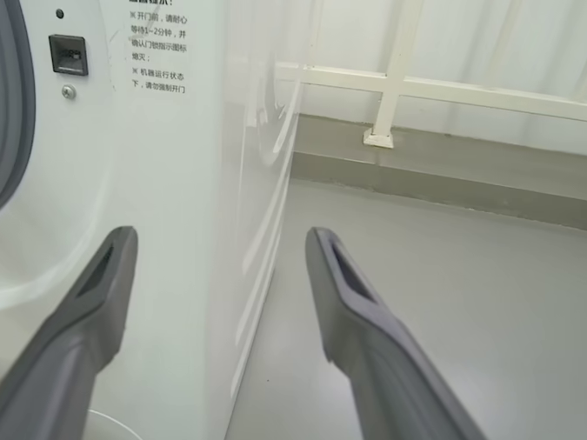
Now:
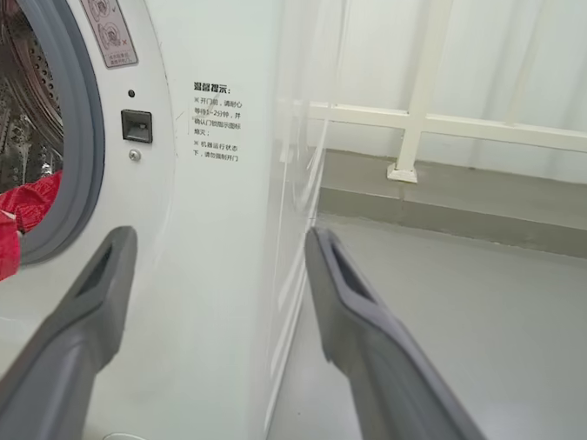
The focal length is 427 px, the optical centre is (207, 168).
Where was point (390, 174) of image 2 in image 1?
[367, 139]
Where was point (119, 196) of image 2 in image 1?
[55, 144]
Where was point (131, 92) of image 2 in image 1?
[60, 12]
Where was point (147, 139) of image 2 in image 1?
[81, 71]
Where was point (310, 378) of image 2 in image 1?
[281, 346]
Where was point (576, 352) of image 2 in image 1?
[548, 316]
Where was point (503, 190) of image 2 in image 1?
[479, 156]
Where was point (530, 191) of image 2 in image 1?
[506, 157]
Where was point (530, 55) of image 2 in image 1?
[512, 16]
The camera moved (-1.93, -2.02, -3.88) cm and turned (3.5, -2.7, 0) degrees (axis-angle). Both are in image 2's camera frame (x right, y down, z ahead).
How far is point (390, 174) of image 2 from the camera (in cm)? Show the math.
Match in image 1: (367, 139)
Lens distortion: small
With the camera's turn undone = (367, 139) rotated by (-3.5, 2.7, 0) degrees = (390, 165)
Parallax in y = 165 - 174 = -9 px, too small to triangulate
Estimated depth: about 97.2 cm
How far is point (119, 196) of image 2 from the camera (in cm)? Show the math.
Match in image 1: (55, 144)
Lens distortion: small
With the camera's turn undone = (55, 144) rotated by (-3.5, 2.7, 0) degrees = (78, 170)
Parallax in x = 78 - 119 = -41 px
Pixels from centre = 78 - 207 = -129 px
Depth = (focal length * move right - pixels from centre * move ahead) / parallax = (427 * (-1.93) - (-129) * (-3.88)) / (-41) = (-824.11 - 500.52) / (-41) = -1324.63 / (-41) = 32.3 cm
